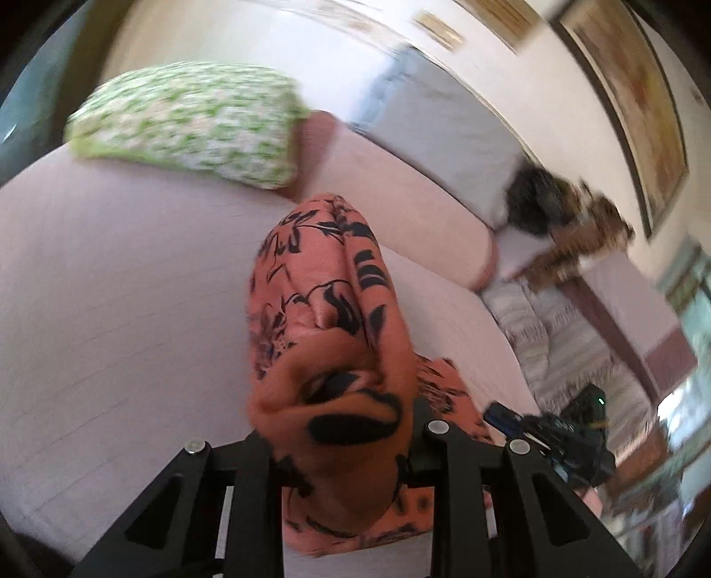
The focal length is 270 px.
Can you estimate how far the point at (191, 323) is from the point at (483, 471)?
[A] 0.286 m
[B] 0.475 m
[A]
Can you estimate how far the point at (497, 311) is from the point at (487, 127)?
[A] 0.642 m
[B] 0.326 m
[A]
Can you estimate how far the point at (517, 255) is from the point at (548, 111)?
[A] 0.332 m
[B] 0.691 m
[B]
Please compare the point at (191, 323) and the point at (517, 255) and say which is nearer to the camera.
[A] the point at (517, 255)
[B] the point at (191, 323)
[B]
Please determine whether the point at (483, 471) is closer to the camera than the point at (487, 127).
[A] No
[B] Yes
[B]
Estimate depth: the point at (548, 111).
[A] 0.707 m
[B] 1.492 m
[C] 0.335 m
[A]
